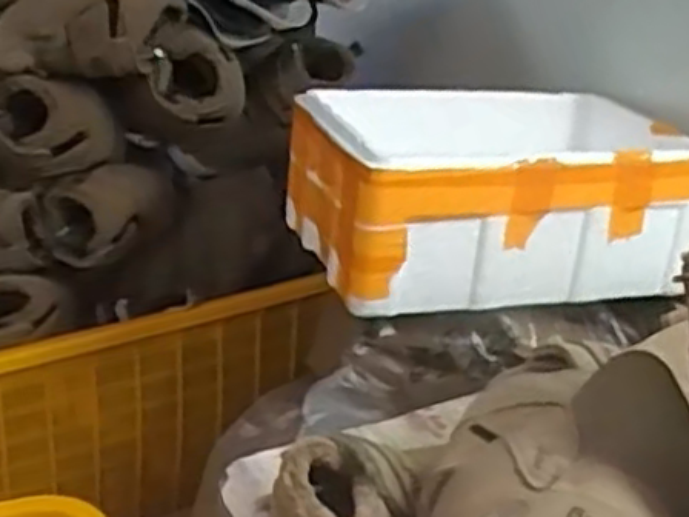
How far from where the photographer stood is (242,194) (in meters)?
1.414

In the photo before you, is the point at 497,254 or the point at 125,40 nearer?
the point at 497,254

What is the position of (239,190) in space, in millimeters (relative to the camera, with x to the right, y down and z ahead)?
(-153, -100, 1418)

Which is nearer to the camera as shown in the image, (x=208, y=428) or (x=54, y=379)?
(x=54, y=379)

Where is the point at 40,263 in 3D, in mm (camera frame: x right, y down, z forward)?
(-393, 7, 1257)

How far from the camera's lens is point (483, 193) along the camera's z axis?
37.23 inches

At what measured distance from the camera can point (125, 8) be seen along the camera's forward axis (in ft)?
3.640

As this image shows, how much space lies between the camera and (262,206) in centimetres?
141.3

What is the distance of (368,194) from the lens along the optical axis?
92.4 cm

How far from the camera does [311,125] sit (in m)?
1.070

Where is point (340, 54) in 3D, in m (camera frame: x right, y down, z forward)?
(-0.005, -0.276, 1.323)

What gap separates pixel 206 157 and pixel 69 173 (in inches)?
9.15

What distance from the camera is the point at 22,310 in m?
1.232

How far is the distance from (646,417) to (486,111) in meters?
0.662

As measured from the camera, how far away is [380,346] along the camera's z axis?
1.081 meters

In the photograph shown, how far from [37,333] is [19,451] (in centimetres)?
21.8

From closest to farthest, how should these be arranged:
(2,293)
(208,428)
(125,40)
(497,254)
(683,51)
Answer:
(497,254), (125,40), (2,293), (683,51), (208,428)

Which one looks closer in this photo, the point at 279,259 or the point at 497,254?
the point at 497,254

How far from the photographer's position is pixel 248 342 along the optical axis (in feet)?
4.887

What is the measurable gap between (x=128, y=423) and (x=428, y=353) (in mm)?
583

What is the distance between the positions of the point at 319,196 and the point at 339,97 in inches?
6.57

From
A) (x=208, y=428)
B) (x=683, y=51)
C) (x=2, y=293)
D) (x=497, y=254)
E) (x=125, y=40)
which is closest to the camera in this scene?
(x=497, y=254)

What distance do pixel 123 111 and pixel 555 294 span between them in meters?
0.622
